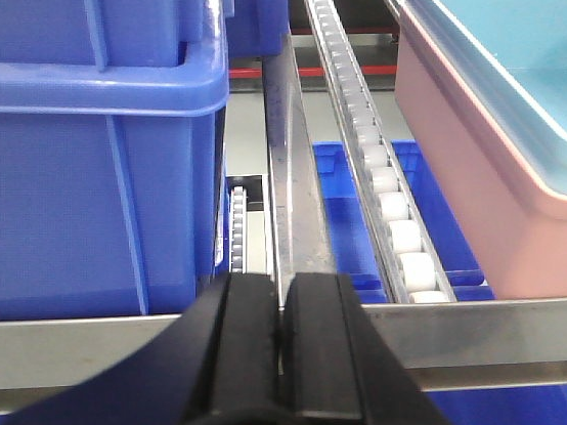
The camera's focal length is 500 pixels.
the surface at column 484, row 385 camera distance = 36.5 centimeters
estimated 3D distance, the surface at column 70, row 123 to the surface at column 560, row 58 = 51.1 centimeters
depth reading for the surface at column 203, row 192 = 28.3 centimeters
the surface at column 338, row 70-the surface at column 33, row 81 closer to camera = The surface at column 33, row 81
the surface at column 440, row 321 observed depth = 32.4 centimeters
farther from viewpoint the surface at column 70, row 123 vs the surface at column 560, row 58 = The surface at column 560, row 58
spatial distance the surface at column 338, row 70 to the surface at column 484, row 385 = 38.4 centimeters
